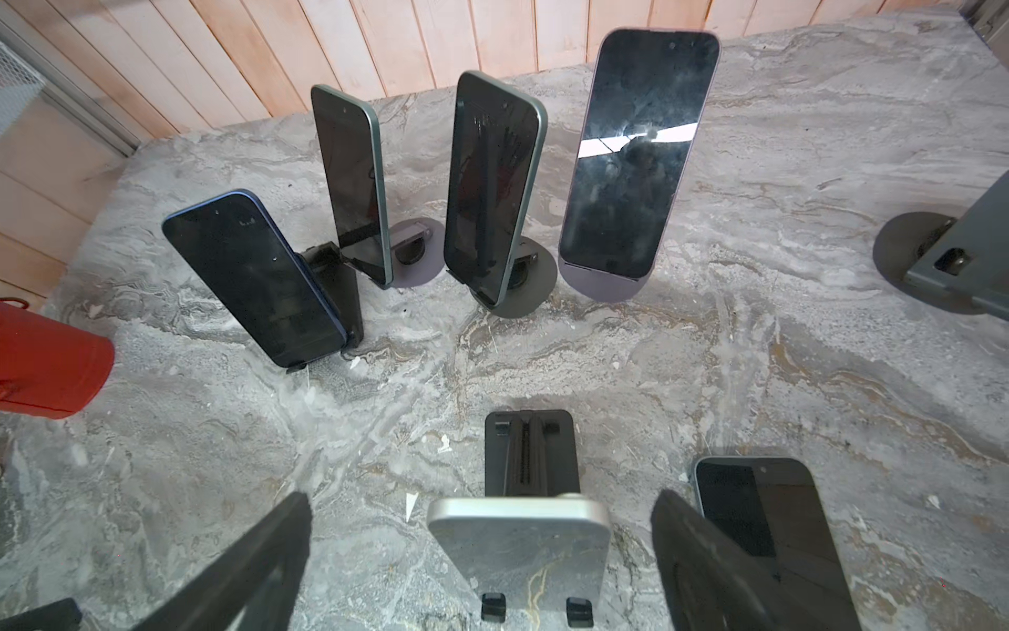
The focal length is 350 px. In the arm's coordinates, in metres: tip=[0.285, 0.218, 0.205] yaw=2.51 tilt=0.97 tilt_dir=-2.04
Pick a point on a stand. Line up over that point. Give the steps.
Stand: at (534, 268)
Where the gripper would land: (501, 509)
Gap right in the picture ≈ 0.013 m
Gap up in the picture ≈ 0.192 m
Picture right, in the arm's axes = (cos(yaw), sin(yaw)) = (cos(2.51), sin(2.51)) = (-0.807, 0.590)
Picture up, in the arm's axes = (-sin(yaw), cos(yaw)) = (-0.590, -0.807)
Move = gap right · picture right + gap up · picture up = 0.013 · (-0.807, 0.590) + 0.192 · (-0.590, -0.807) = (-0.124, -0.147) m
New position = tip + move = (0.285, 0.218) + (-0.124, -0.147) = (0.161, 0.071) m
Length of the move = √((-0.124)² + (-0.147)²) = 0.192 m
Already lined up (within 0.02 m)? 0.192 ≥ 0.02, so no
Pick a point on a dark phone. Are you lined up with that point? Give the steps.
Dark phone: at (226, 237)
Where the gripper would land: (501, 509)
Gap right in the picture ≈ -0.200 m
Gap up in the picture ≈ 0.165 m
Picture right, in the arm's axes = (cos(yaw), sin(yaw)) = (cos(2.51), sin(2.51)) = (-0.807, 0.590)
Picture up, in the arm's axes = (-sin(yaw), cos(yaw)) = (-0.590, -0.807)
Move = gap right · picture right + gap up · picture up = -0.200 · (-0.807, 0.590) + 0.165 · (-0.590, -0.807) = (0.064, -0.251) m
New position = tip + move = (0.285, 0.218) + (0.064, -0.251) = (0.349, -0.033) m
Length of the move = √(0.064² + (-0.251)²) = 0.259 m
Lined up (within 0.02 m)? 0.259 ≥ 0.02, so no
